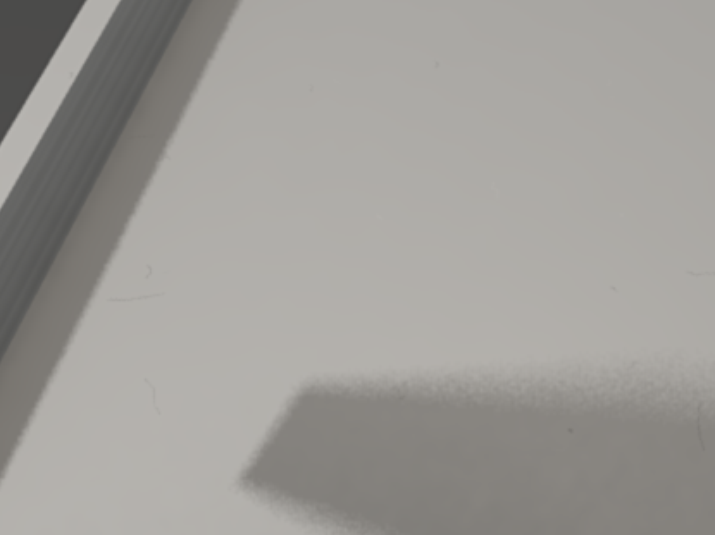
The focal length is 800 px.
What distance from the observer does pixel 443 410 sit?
14.5 centimetres

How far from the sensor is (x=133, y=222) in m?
0.17

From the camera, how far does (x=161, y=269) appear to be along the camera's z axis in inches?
6.63

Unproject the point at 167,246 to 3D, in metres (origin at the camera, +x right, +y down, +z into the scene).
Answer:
(-0.040, -0.004, 0.171)

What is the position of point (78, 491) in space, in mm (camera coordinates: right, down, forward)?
(-52, 41, 148)

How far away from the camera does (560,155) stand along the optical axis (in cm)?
16.7

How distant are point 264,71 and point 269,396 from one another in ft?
0.26

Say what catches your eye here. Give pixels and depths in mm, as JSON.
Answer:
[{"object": "tray", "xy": [466, 325], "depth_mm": 153}]

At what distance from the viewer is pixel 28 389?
0.16 m

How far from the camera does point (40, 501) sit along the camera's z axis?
148 millimetres

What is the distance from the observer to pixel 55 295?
0.555 feet

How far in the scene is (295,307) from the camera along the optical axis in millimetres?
160
